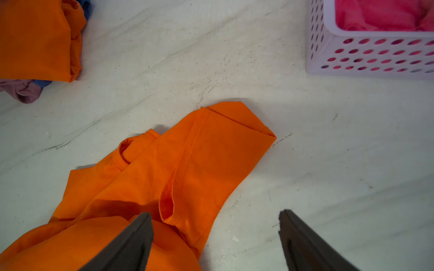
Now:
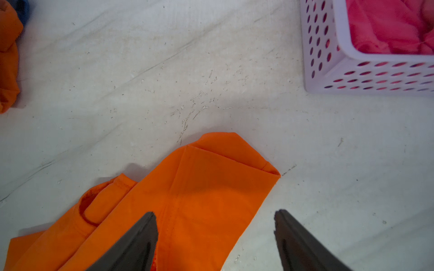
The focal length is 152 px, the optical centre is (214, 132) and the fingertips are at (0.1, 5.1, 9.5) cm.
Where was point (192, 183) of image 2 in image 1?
[203, 137]
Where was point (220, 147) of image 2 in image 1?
[228, 112]
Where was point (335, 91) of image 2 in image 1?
[331, 71]
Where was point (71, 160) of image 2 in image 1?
[113, 119]
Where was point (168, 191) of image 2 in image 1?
[184, 142]
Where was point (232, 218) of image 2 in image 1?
[233, 168]
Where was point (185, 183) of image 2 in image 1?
[198, 136]
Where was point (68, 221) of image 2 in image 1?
[111, 158]
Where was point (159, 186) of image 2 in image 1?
[177, 137]
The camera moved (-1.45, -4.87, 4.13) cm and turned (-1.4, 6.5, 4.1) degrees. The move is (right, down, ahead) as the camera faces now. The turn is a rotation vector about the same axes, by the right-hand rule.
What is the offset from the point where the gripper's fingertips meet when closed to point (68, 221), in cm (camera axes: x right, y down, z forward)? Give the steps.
In image 1: (111, 158)
Lens distortion: small
With the camera's turn undone = (111, 158) rotated by (1.4, -6.5, -4.1) degrees = (86, 165)
Shift in y = 165 - 221 = -56 px
Pixels from centre = 165 - 132 = 33 px
Depth = (focal length * move down - pixels from centre * move ahead) / shift = (152 * (-4.87) - 33 * 4.13) / (-56) = (-740.24 - 136.29) / (-56) = -876.53 / (-56) = 15.7 cm
Right of the camera ≈ -15.1 cm
Down from the camera ≈ 8.7 cm
Offset = (right, down, depth) - fingertips = (-15.1, 8.7, 15.7) - (0.1, 5.1, 9.5) = (-15.2, 3.6, 6.2) cm
Would the fingertips close on that exact spot? no
